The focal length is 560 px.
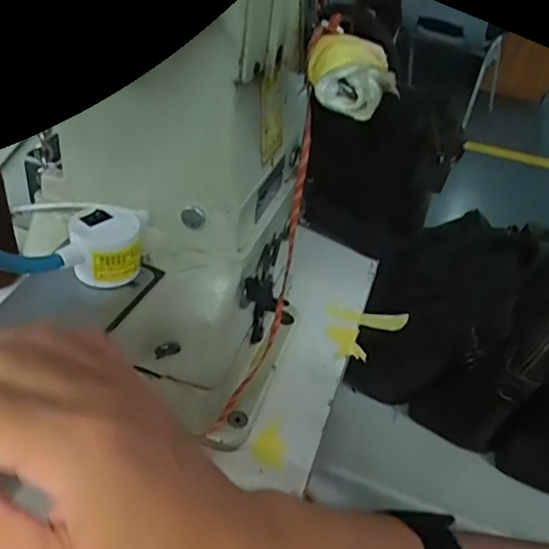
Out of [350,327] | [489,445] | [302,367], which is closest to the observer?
[302,367]

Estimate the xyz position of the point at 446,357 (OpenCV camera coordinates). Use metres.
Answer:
(0.183, 0.089, 0.597)

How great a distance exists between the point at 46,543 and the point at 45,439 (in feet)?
0.119

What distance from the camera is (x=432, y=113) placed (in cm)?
50.4

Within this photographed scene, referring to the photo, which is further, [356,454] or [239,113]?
[356,454]

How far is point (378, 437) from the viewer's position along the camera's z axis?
676mm

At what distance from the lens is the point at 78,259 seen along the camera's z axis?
0.955 ft

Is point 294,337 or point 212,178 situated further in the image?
point 294,337

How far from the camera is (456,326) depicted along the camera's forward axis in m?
0.580

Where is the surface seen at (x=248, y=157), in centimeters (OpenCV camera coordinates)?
(-1.5, -6.8, 32.5)

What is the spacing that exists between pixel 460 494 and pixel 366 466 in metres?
0.111

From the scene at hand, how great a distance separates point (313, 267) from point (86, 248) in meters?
0.324

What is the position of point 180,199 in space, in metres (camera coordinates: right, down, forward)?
(-0.055, -0.044, 0.328)

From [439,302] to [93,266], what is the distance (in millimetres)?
404

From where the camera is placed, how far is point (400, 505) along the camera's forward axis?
639 mm

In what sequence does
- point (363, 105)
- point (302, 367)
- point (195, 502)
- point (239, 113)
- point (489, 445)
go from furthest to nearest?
point (489, 445) > point (302, 367) > point (239, 113) > point (363, 105) > point (195, 502)

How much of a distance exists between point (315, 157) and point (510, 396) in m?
0.312

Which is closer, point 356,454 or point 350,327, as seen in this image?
point 350,327

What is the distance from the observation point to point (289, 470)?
1.361 ft

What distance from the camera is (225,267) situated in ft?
1.106

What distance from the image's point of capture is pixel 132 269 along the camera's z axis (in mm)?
305

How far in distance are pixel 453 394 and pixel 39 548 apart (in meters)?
0.526

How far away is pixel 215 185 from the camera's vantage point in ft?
1.037
